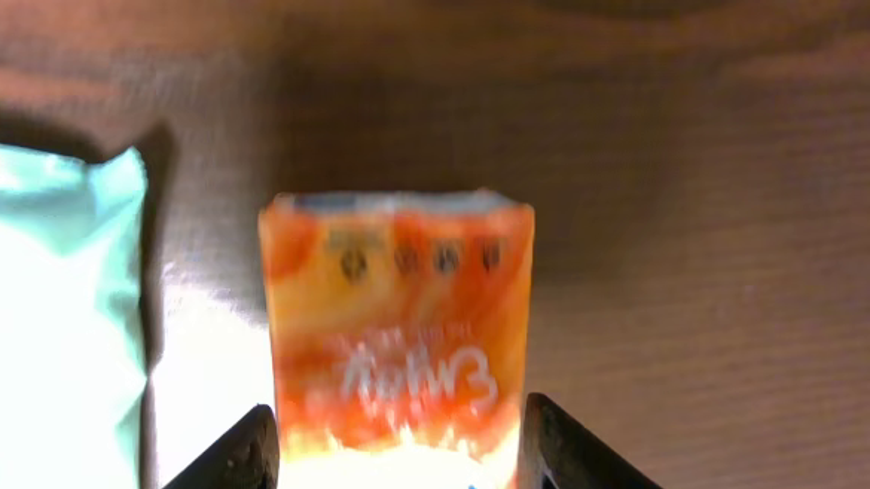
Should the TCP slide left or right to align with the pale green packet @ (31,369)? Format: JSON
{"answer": "left"}
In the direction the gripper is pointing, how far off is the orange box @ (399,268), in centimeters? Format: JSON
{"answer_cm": 0.6}
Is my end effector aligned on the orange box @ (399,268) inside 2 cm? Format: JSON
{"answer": false}
